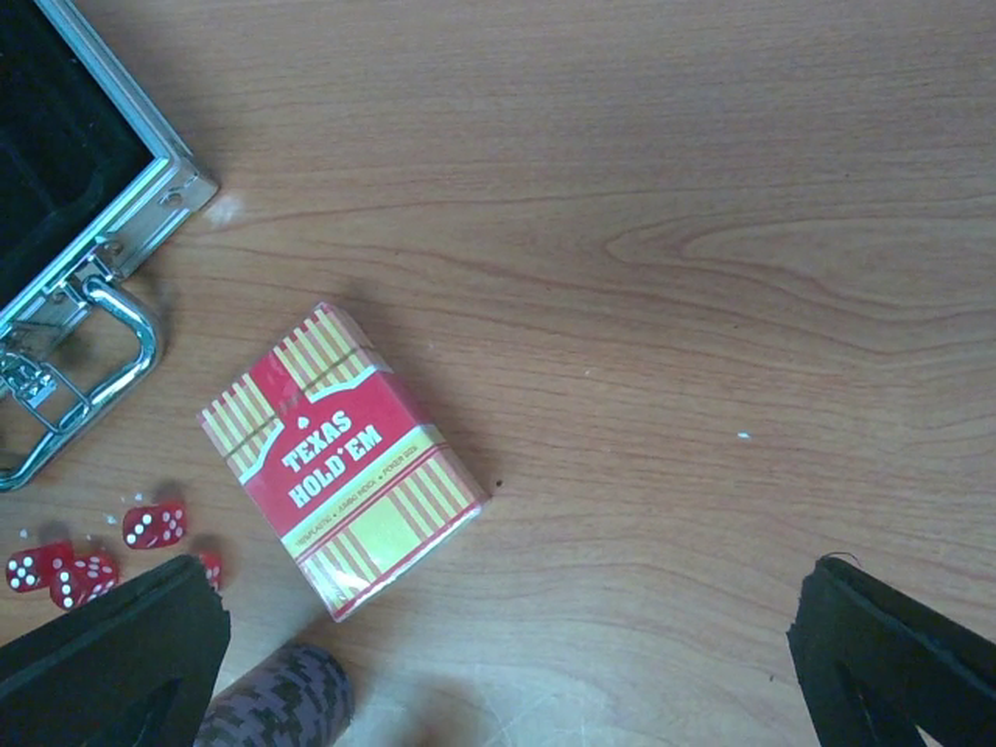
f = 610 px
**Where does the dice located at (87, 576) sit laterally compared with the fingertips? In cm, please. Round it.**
Maybe 16 cm to the left.

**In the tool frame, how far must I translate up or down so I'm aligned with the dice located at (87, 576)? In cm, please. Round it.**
The up/down move of the end effector in its own frame that lines it up with the dice located at (87, 576) is 10 cm down.

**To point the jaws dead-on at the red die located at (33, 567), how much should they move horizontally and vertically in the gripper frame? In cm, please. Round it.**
Move the gripper 18 cm to the left and 10 cm down.

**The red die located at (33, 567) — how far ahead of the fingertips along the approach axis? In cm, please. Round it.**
Roughly 10 cm ahead of the tips.

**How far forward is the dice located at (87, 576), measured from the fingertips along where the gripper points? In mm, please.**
I'd say 103 mm.

